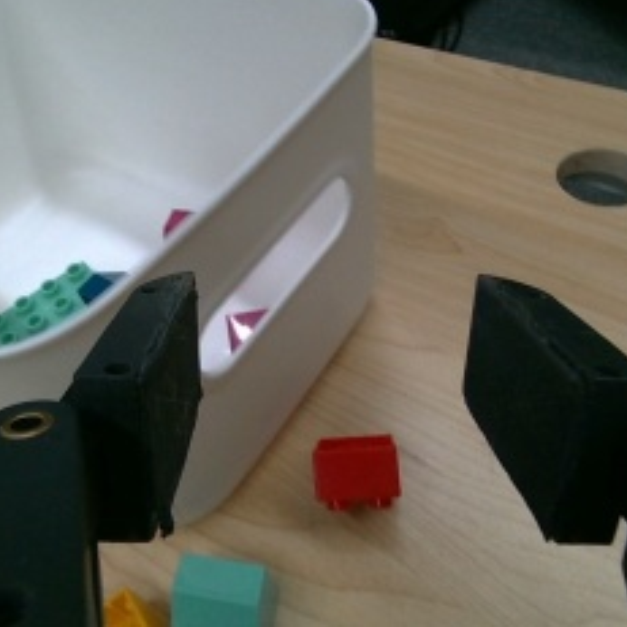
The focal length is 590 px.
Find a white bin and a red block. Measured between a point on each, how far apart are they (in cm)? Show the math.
White bin: pixel (283, 384), depth ≈ 23.4 cm
Red block: pixel (359, 470), depth ≈ 21.9 cm
Gap across the image ≈ 4.1 cm
Depth gap = 23.4 - 21.9 = 1.5 cm
Distance = √(gap across the image² + depth gap²) = √(4.1² + 1.5²) = 4.4 cm
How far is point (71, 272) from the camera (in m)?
0.323
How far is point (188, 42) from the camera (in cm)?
27.4
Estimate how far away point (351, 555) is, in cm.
23.0
